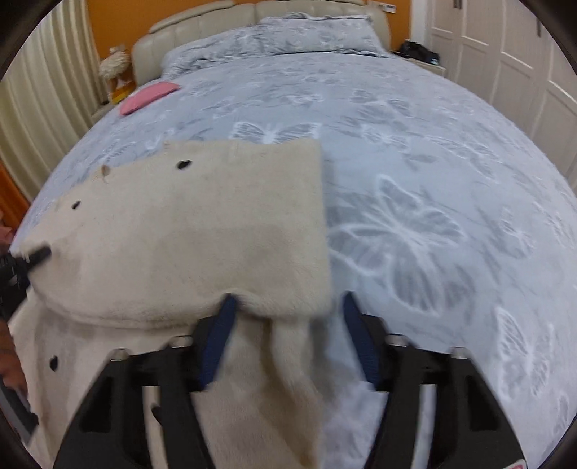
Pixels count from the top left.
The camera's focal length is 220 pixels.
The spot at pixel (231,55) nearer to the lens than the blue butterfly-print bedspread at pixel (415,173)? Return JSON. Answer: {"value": false}
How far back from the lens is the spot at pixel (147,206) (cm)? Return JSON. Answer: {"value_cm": 20.4}
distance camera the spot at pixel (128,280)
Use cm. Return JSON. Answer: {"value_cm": 15.1}
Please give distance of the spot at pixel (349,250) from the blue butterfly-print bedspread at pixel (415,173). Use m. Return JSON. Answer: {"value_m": 0.137}
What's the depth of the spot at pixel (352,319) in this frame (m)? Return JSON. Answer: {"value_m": 0.097}
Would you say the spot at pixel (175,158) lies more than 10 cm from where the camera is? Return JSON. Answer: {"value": true}
